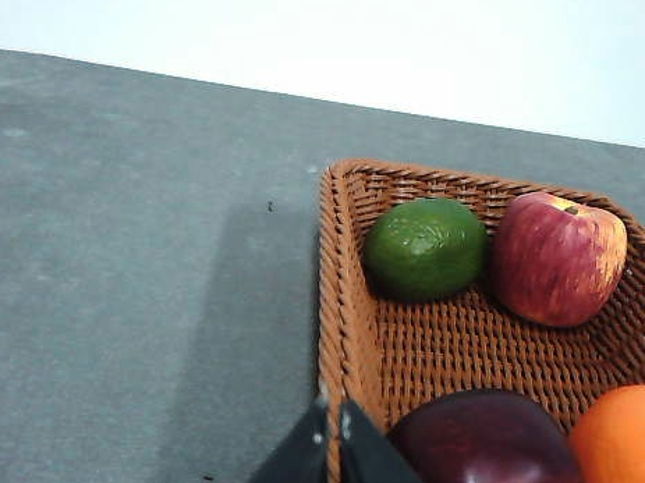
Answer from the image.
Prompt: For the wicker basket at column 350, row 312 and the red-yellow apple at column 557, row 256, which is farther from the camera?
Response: The red-yellow apple, it's more distant.

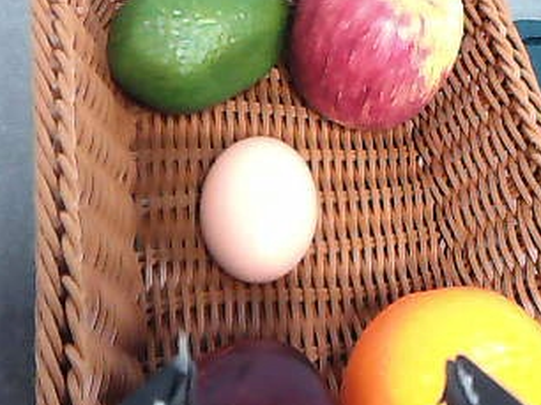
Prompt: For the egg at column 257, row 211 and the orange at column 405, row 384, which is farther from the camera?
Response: The egg, it's more distant.

